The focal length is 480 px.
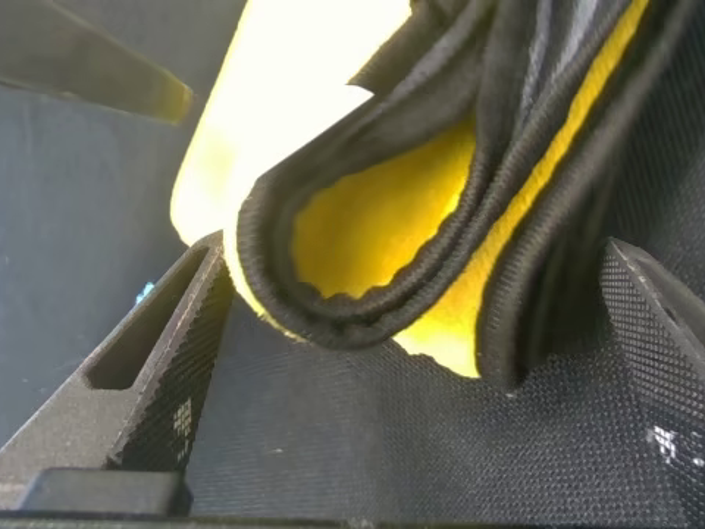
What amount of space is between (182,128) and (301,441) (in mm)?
163

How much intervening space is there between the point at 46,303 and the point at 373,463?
0.22 m

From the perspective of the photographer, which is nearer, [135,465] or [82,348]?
[135,465]

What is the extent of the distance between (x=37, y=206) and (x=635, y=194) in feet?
1.07

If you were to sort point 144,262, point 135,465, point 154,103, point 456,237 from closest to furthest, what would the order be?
point 135,465
point 456,237
point 154,103
point 144,262

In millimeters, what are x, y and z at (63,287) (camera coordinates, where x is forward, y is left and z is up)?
(273, 160, -13)

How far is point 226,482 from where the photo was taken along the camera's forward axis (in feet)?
0.60

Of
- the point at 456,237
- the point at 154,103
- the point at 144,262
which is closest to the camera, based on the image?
the point at 456,237

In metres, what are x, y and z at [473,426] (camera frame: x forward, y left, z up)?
(0.138, -0.036, -0.048)

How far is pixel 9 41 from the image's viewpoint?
108 millimetres

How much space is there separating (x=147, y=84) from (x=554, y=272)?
113 millimetres

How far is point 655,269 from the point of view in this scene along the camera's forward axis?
10.2cm

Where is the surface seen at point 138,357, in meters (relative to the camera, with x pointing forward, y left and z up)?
(0.088, 0.038, -0.017)

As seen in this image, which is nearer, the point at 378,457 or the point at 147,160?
the point at 378,457

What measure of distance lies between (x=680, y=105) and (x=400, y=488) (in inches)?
5.41

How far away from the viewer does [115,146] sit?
0.27 m

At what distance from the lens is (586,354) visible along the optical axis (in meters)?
0.12

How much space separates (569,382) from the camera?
0.414 ft

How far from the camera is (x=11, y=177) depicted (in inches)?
13.10

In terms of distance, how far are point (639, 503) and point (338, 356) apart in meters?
0.10

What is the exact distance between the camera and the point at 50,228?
0.957 feet

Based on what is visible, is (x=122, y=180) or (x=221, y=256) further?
(x=122, y=180)

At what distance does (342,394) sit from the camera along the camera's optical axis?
0.16 m
